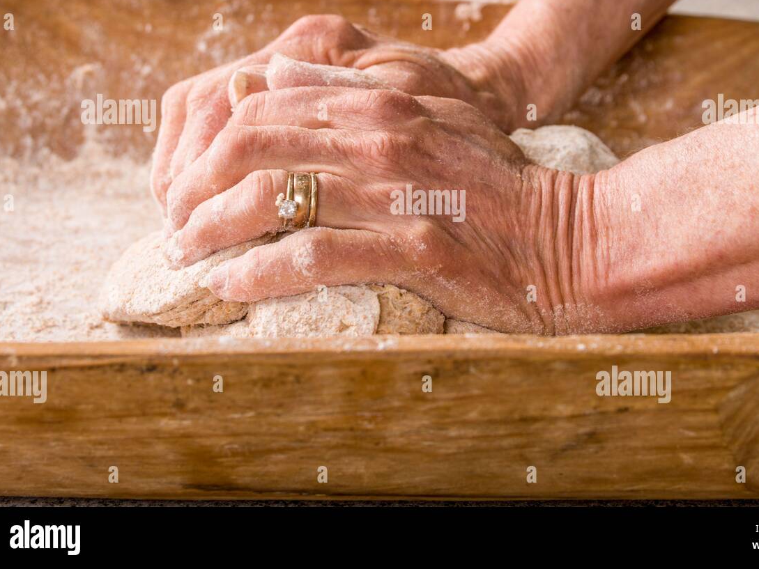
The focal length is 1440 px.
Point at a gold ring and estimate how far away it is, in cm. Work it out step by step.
Position in the image: (298, 200)
Endpoints: (295, 228), (303, 173)
Apparent size = √((303 − 295)² + (228 − 173)²) = 56 px
Real size ≈ 2.1 cm
Depth = focal length × real size / apparent size = 1440 × 2.1 / 56 = 54.0 cm
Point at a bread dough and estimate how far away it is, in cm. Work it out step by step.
Position in the image: (309, 310)
Endpoints: (106, 317), (617, 161)
Apparent size = √((617 − 106)² + (317 − 161)²) = 534 px
Real size ≈ 21.1 cm
Depth = focal length × real size / apparent size = 1440 × 21.1 / 534 = 56.9 cm
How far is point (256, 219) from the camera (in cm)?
54.4
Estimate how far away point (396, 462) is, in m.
0.525
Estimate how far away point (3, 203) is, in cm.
70.7
